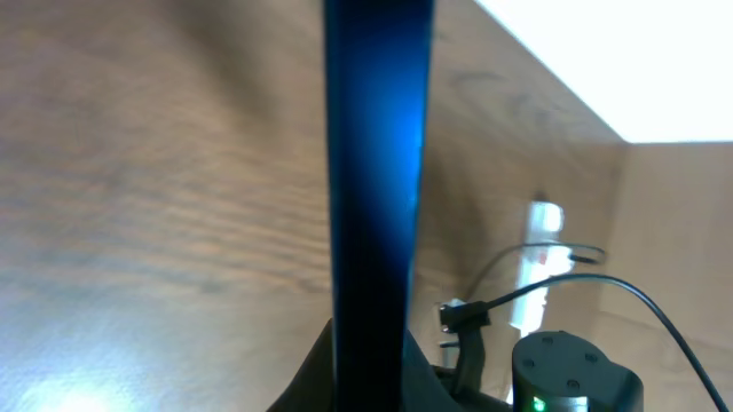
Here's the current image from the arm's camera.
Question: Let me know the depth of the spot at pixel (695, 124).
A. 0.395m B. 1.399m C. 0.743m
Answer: C

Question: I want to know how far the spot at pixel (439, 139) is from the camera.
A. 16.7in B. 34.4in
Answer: A

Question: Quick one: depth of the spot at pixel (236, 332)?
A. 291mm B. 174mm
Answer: A

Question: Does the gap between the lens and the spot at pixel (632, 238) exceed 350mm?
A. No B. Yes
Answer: B

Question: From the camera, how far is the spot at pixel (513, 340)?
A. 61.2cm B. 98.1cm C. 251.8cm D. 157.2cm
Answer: A

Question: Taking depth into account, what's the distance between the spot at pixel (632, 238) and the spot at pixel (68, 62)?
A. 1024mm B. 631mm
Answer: A

